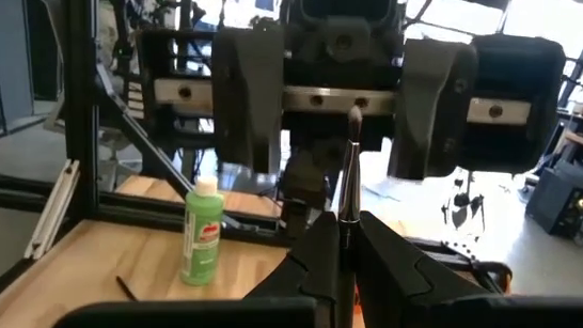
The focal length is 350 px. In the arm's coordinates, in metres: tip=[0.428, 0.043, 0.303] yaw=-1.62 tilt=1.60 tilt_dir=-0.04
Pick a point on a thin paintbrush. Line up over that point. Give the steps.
Thin paintbrush: at (349, 168)
Spot straight below the gripper: (352, 228)
Gap right in the image ≈ -0.005 m
Gap up in the image ≈ -0.002 m
Image right, in the arm's axes = (cos(yaw), sin(yaw)) = (cos(-1.62), sin(-1.62)) = (-0.049, -0.999)
Image up, in the arm's axes = (-sin(yaw), cos(yaw)) = (0.999, -0.049)
Move = gap right × image right + gap up × image up = -0.005 × (-0.049, -0.999) + (-0.002) × (0.999, -0.049) = (-0.002, 0.005) m
Target = tip + move = (0.428, 0.043) + (-0.002, 0.005) = (0.426, 0.048) m
Distance to move = √((-0.002)² + 0.005²) = 0.005 m
Lined up before the move (within 0.02 m)? 0.005 < 0.02, so yes
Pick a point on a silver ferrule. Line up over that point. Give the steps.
Silver ferrule: at (347, 218)
Spot straight below the gripper: (352, 228)
Gap right in the image ≈ -0.004 m
Gap up in the image ≈ -0.008 m (measured in the arm's xy plane; from this camera angle, the point appears above the landing spot)
Image right, in the arm's axes = (cos(yaw), sin(yaw)) = (cos(-1.62), sin(-1.62)) = (-0.049, -0.999)
Image up, in the arm's axes = (-sin(yaw), cos(yaw)) = (0.999, -0.049)
Move = gap right × image right + gap up × image up = -0.004 × (-0.049, -0.999) + (-0.008) × (0.999, -0.049) = (-0.008, 0.004) m
Target = tip + move = (0.428, 0.043) + (-0.008, 0.004) = (0.420, 0.047) m
Distance to move = √((-0.008)² + 0.004²) = 0.009 m
Lined up before the move (within 0.02 m)? 0.009 < 0.02, so yes
